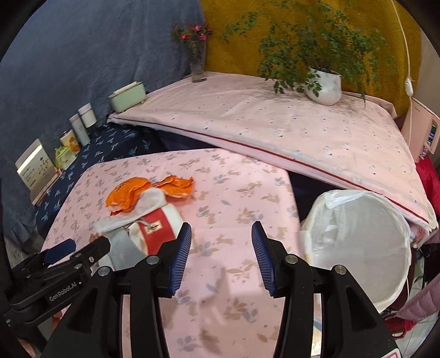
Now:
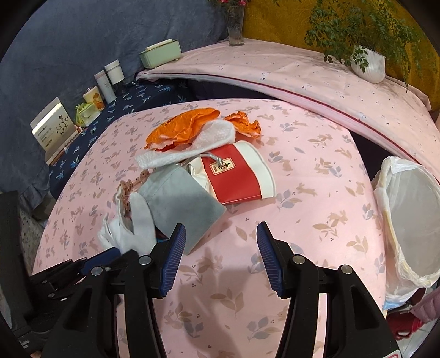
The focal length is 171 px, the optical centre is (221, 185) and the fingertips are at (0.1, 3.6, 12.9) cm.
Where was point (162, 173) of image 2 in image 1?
[113, 234]
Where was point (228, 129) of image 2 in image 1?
[158, 196]
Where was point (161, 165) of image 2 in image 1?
[110, 230]
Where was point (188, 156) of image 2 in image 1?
[128, 222]
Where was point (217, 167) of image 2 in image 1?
[150, 229]
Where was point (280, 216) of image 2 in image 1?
[199, 263]
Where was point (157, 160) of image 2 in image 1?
[107, 227]
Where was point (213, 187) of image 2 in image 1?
[146, 244]
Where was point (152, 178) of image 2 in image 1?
[108, 236]
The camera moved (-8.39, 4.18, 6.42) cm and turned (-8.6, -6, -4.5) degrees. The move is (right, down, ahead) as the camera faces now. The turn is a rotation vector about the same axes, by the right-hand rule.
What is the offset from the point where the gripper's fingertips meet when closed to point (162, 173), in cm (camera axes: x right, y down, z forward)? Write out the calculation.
Match in image 1: (113, 234)
Lens distortion: too large to triangulate
Depth ≈ 18.1 cm
Right of the camera ≈ -6.5 cm
Down from the camera ≈ -1.3 cm
Offset = (right, down, depth) − fingertips = (-6.5, -1.3, 18.1) − (0.1, 3.6, 12.9) = (-6.6, -4.9, 5.2) cm
Between the fingers? no
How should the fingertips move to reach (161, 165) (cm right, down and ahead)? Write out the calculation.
Match in image 1: (110, 230)
Lens distortion: too large to triangulate
Depth ≈ 17.2 cm
Right of the camera ≈ -6.4 cm
Down from the camera ≈ -2.0 cm
Offset = (right, down, depth) − fingertips = (-6.4, -2.0, 17.2) − (0.1, 3.6, 12.9) = (-6.5, -5.6, 4.3) cm
Between the fingers? no
